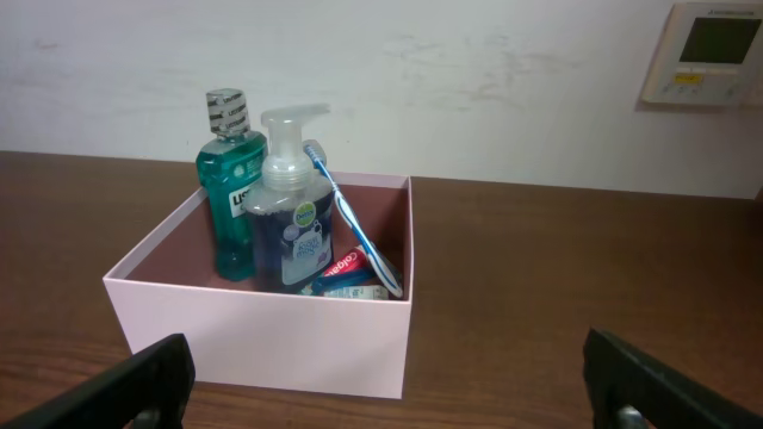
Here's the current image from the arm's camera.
(1) Is the TCP nearer the blue-and-white toothbrush or the container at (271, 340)?
Solution: The container.
(2) For alignment with the teal bottle, would you move the gripper left or right?
Solution: Left.
(3) What is the forward (approach-axis) distance from the jaw tips to the teal bottle, in m?
Solution: 0.237 m.
